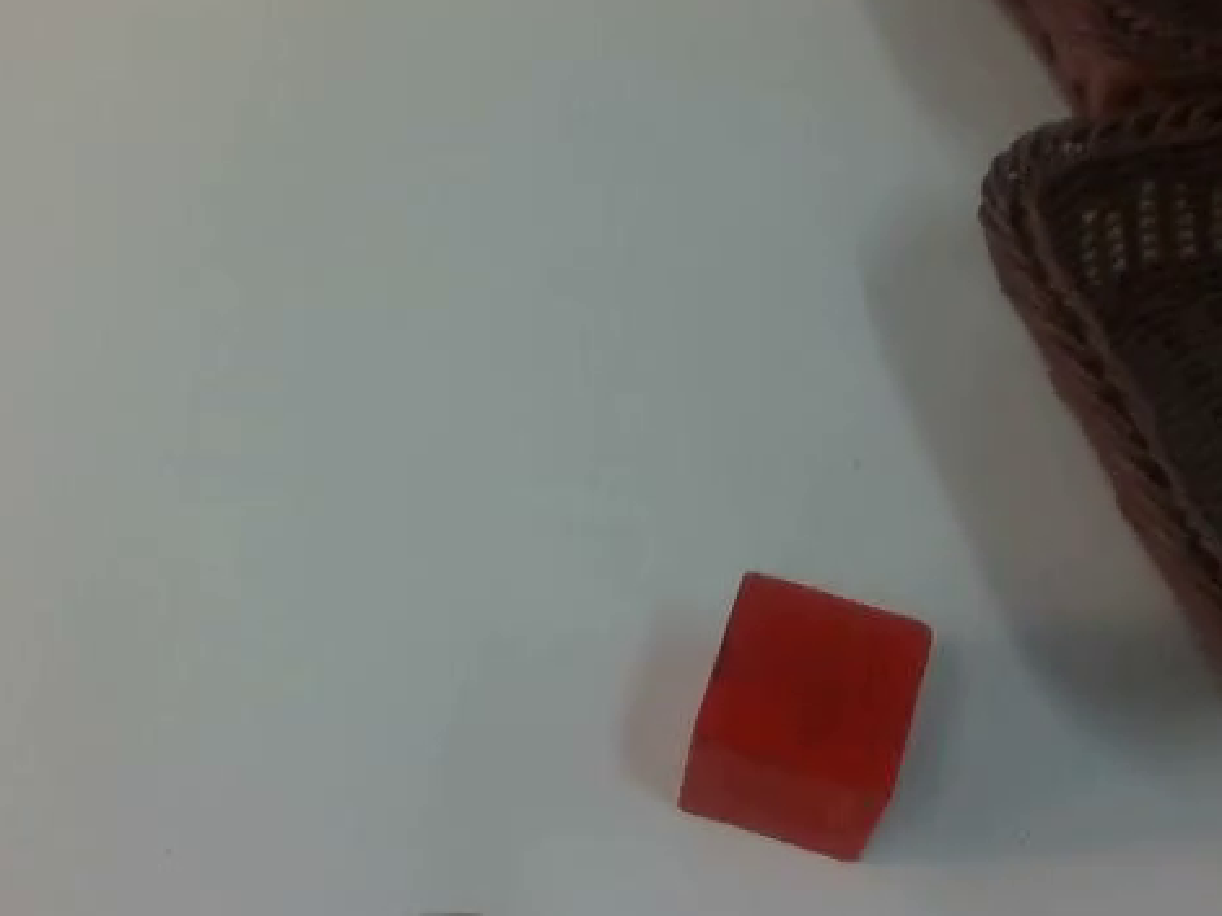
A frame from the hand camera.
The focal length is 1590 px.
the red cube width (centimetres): 5
